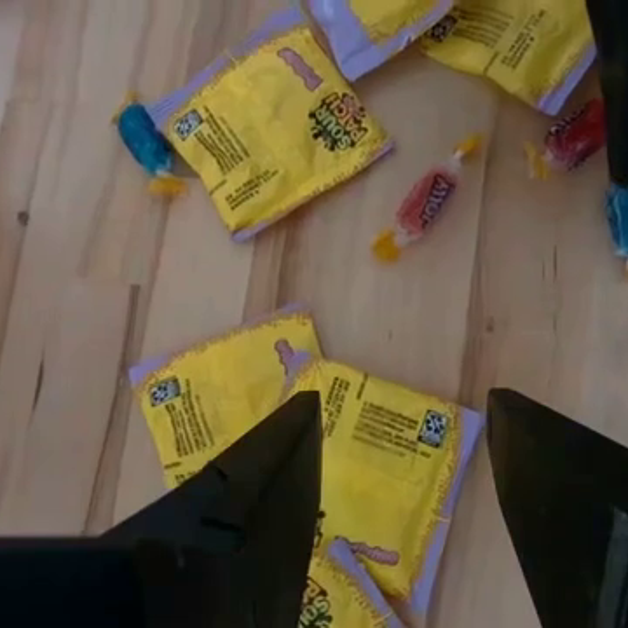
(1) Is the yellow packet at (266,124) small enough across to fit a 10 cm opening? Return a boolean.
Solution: True
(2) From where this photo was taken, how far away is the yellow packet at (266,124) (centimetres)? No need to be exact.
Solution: Roughly 23 cm
